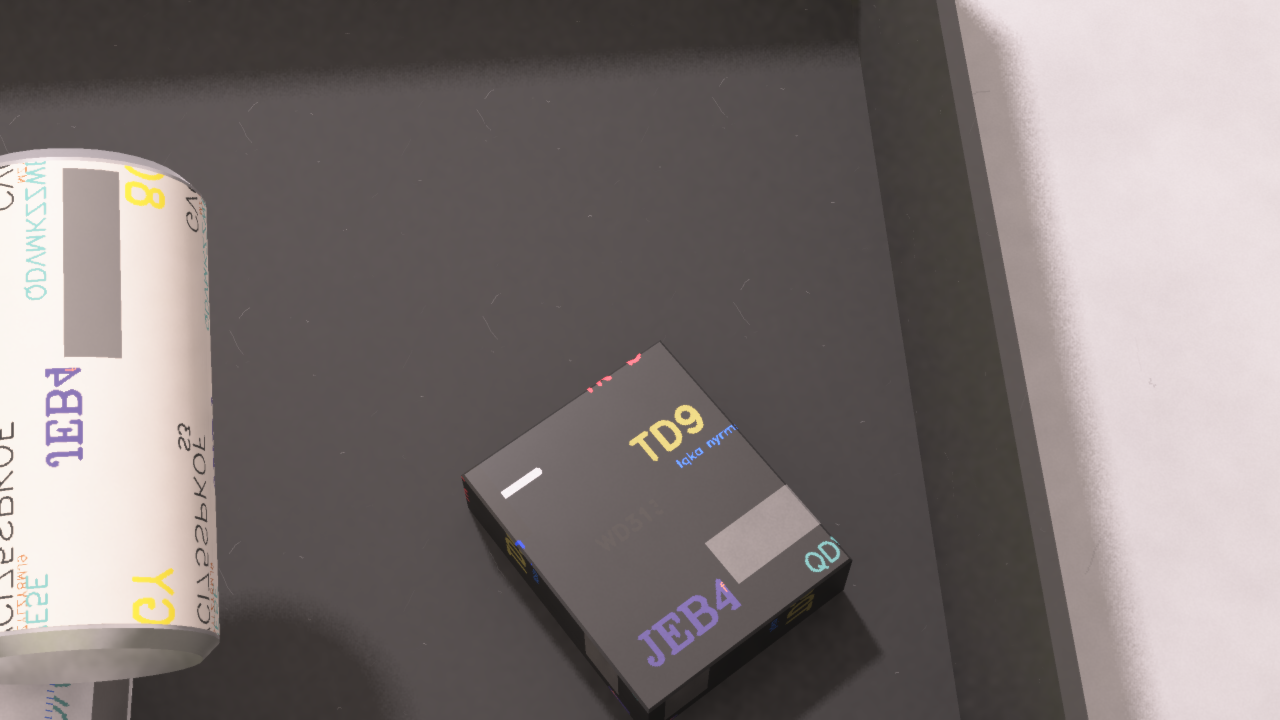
As far as I can tell, the box near <655, 534> is 519 millimetres from the camera.
The distance between the lens and pixel <805, 466> is 559 millimetres.
From where the picture was taken, pixel <517, 707> is about 523 millimetres away.
The image puts pixel <215, 318> at a depth of 583 millimetres.
In this image, the depth of pixel <645, 688> is roughly 498 millimetres.
Measured in 3D, the distance from the box near <655, 534> to pixel <215, 318> is 170 millimetres.
Looking through the camera, pixel <237, 461> is about 559 millimetres away.
As far as I can tell, pixel <931, 468> is 543 millimetres from the camera.
